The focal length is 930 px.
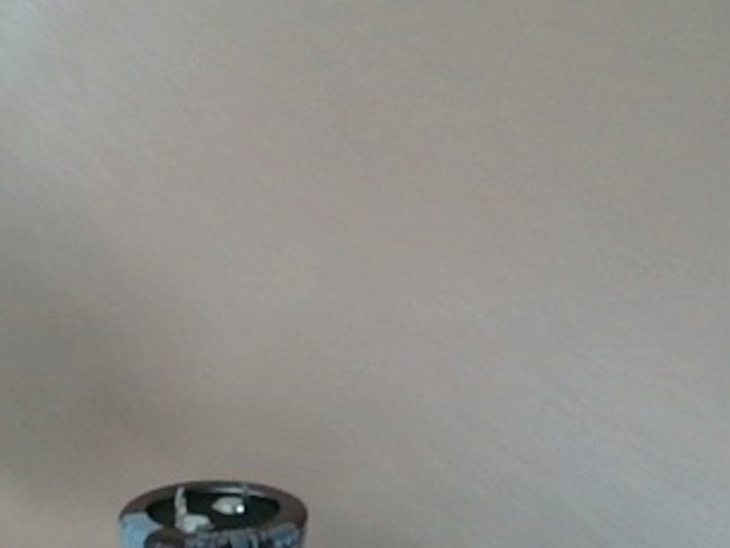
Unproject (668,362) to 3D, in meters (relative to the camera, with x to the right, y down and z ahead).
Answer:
(0.076, 0.023, 0.243)

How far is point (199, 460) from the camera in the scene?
0.225m

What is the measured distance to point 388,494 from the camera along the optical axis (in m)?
0.233

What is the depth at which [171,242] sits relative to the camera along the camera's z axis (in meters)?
0.221

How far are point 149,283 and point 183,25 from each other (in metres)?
0.062

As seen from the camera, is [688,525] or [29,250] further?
[688,525]

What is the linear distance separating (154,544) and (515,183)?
137 mm

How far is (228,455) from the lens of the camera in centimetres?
22.6

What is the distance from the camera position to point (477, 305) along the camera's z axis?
0.234 meters

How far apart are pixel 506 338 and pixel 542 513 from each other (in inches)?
1.82

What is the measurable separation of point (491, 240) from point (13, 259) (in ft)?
0.382

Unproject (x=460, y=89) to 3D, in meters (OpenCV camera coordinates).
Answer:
(0.023, -0.044, 0.230)

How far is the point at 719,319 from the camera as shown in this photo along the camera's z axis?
24.4 centimetres

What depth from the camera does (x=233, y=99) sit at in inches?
8.71

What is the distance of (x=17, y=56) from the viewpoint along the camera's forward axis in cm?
21.3

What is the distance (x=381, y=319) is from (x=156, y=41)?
86 mm

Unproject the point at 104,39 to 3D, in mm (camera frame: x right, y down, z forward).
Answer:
(-62, -55, 216)

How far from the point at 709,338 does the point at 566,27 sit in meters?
0.086

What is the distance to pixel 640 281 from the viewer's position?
0.788 ft

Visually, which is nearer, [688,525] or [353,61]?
[353,61]
